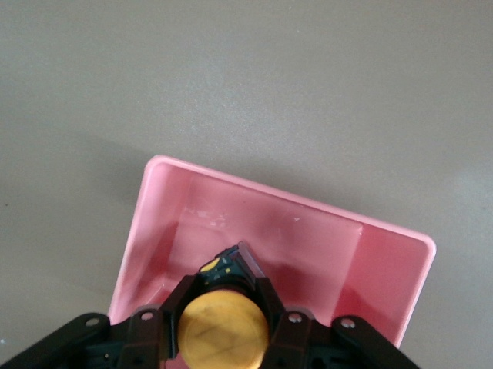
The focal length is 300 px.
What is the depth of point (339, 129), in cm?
20.6
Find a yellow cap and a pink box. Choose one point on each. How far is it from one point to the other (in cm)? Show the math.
Yellow cap: at (223, 330), depth ≈ 12.2 cm
Pink box: at (334, 261), depth ≈ 21.4 cm
Offset in the image plane ≈ 7.2 cm
Depth offset = 21.4 − 12.2 = 9.2 cm
Straight-line distance = √(offset in the image plane² + depth offset²) = √(7.2² + 9.2²) = 11.7 cm
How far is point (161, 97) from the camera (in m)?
0.206
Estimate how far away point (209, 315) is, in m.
0.122
